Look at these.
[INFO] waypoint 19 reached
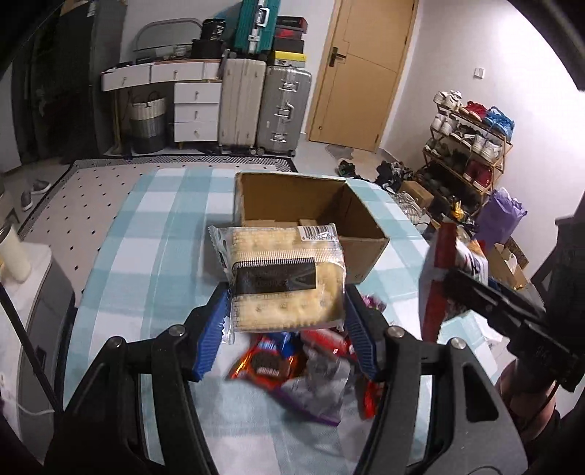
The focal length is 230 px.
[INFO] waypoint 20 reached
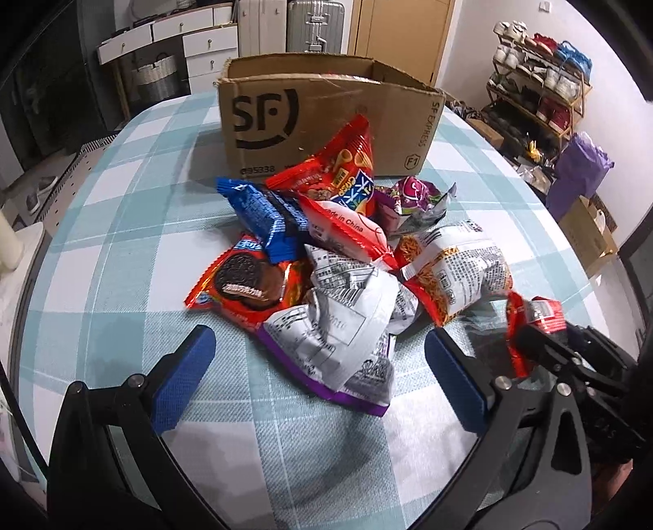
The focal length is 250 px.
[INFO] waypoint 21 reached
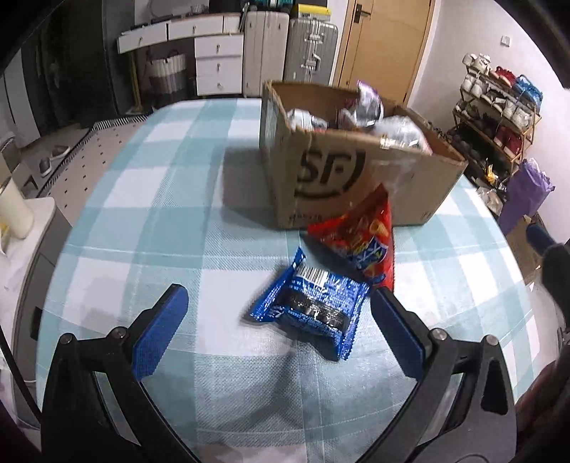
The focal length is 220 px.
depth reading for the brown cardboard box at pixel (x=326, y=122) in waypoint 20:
18.4 cm
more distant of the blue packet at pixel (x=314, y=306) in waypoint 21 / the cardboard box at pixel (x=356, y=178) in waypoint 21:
the cardboard box
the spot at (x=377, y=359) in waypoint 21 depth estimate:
14.2 cm
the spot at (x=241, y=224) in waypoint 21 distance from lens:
21.7 cm
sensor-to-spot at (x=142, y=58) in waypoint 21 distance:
118.4 cm
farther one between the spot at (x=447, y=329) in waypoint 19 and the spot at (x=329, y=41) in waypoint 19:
the spot at (x=329, y=41) in waypoint 19
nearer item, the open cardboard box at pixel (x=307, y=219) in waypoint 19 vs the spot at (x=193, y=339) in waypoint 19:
the spot at (x=193, y=339) in waypoint 19
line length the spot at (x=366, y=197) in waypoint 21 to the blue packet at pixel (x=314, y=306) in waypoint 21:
10.4 cm
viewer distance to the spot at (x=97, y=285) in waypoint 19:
24.6 cm
